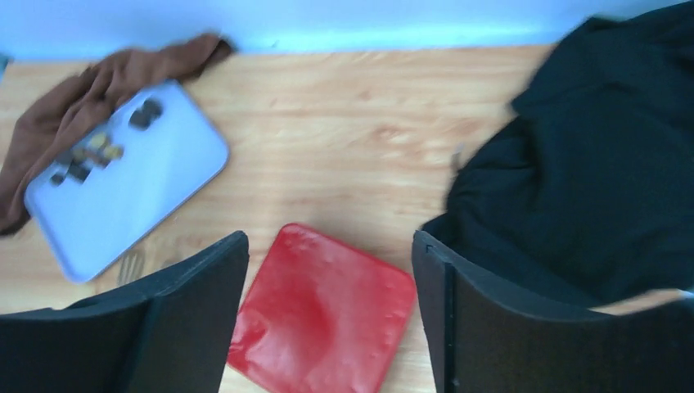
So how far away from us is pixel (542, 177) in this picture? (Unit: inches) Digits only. 16.1
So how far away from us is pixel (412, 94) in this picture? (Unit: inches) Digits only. 21.2
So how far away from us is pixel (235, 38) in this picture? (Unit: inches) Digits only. 24.0
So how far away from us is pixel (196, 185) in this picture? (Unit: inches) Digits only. 21.4
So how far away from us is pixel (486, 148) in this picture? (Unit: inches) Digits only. 17.3
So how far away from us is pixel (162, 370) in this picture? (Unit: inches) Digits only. 3.1
